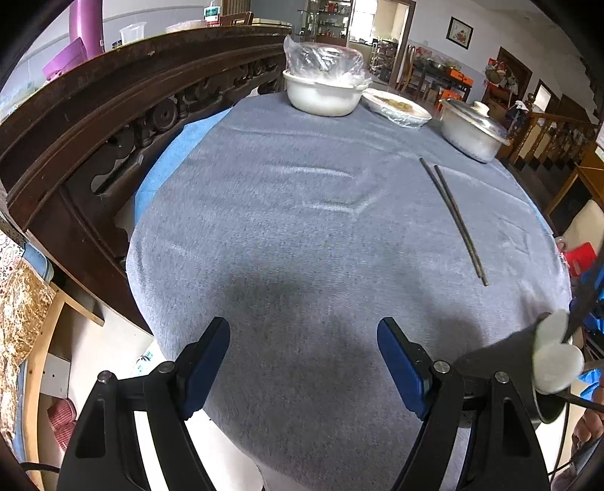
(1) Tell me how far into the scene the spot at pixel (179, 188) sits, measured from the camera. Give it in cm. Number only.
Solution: 24.8
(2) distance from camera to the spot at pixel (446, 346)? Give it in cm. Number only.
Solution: 17.5
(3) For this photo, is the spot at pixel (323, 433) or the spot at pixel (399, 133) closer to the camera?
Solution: spot at pixel (323, 433)
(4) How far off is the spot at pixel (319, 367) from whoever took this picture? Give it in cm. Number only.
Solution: 16.1
